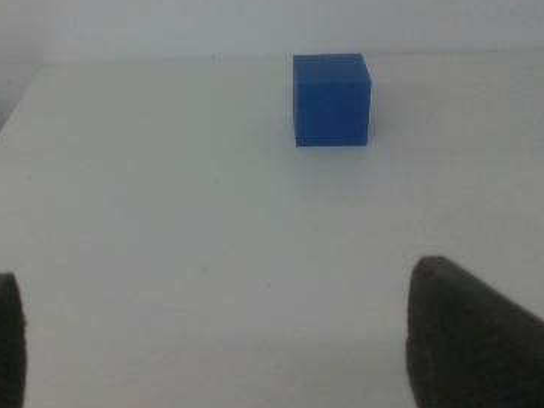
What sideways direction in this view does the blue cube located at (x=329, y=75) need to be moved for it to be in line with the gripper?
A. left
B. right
A
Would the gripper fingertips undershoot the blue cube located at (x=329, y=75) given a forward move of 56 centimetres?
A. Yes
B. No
B
